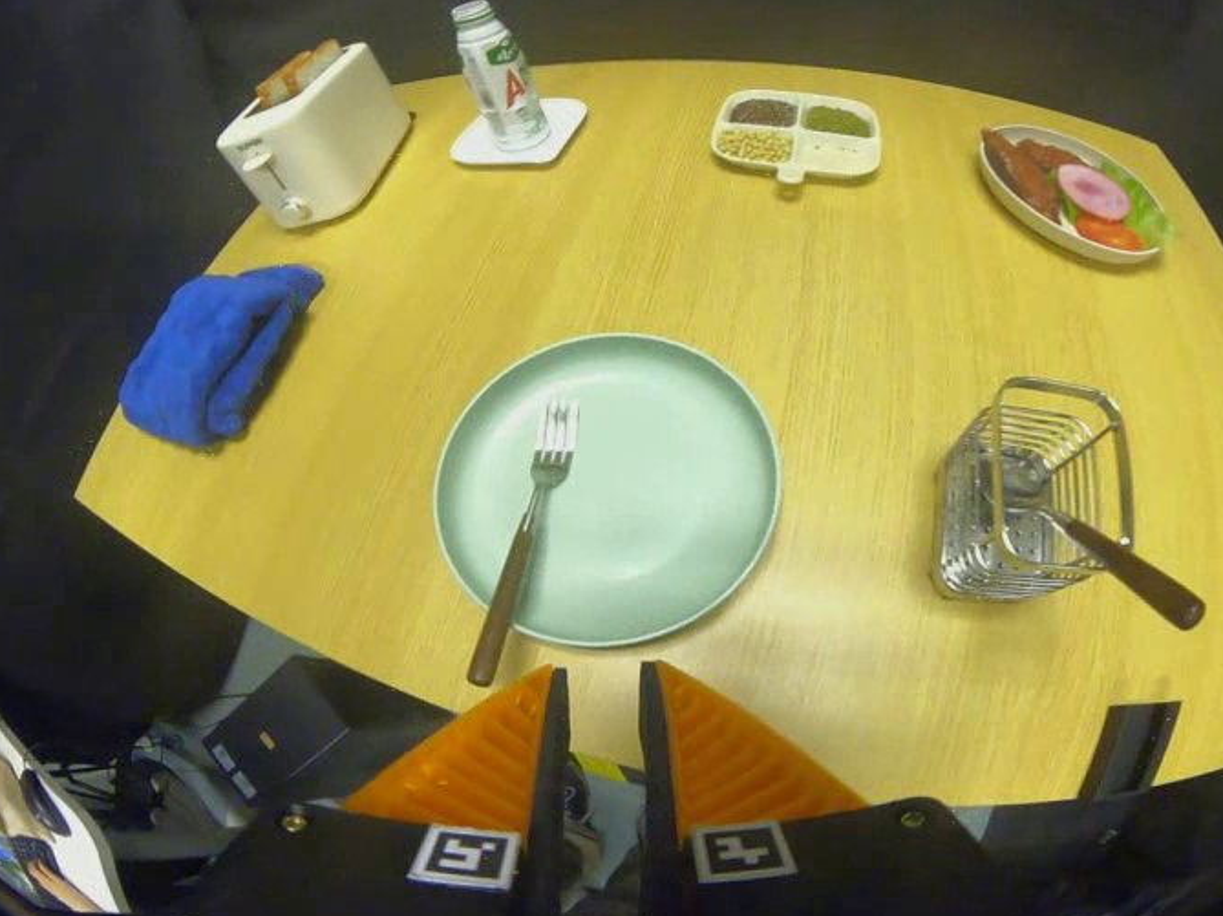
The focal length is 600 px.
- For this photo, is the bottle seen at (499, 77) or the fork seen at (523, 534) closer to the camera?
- the fork
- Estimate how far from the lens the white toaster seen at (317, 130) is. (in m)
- Looks like 0.490 meters.
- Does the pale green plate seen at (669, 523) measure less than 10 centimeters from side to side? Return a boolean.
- False
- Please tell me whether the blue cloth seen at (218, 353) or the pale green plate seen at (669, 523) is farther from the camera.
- Farther: the blue cloth
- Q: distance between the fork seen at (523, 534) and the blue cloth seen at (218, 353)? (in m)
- Looks like 0.320 meters.
